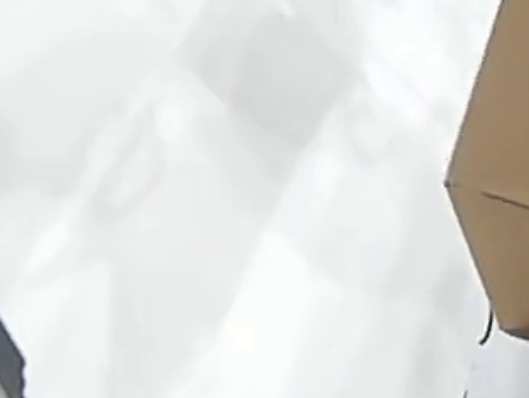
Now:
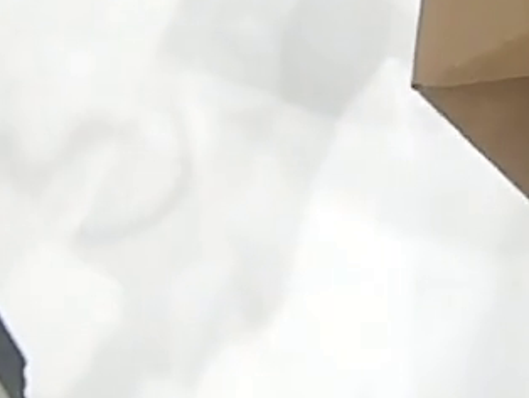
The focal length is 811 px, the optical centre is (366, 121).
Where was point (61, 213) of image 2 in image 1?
[47, 177]
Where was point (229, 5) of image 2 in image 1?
[216, 19]
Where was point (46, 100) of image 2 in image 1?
[54, 68]
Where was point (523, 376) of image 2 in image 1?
out of view
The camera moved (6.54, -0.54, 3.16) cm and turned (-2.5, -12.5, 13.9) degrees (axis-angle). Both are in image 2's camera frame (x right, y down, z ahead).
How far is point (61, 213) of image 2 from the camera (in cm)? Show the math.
Same point in image 1: (47, 177)
Lens distortion: small
With the camera's turn undone = (47, 177) rotated by (2.5, 12.5, -13.9) degrees = (254, 189)
Parallax in x = 254 − 61 = 193 px
Pixels from centre = 254 − 366 = -112 px
Depth = (focal length × move right − pixels from centre × move ahead) / parallax = (811 × 6.54 − (-112) × 3.16) / 193 = (5303.94 − (-353.92)) / 193 = 5657.86 / 193 = 29.3 cm
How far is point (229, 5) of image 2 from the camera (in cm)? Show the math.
Same point in image 1: (216, 19)
Lens distortion: small
With the camera's turn undone = (216, 19) rotated by (2.5, 12.5, -13.9) degrees = (369, 3)
Parallax in x = 369 − 229 = 140 px
Pixels from centre = 369 − 366 = 3 px
Depth = (focal length × move right − pixels from centre × move ahead) / parallax = (811 × 6.54 − 3 × 3.16) / 140 = (5303.94 − 9.48) / 140 = 5294.46 / 140 = 37.8 cm
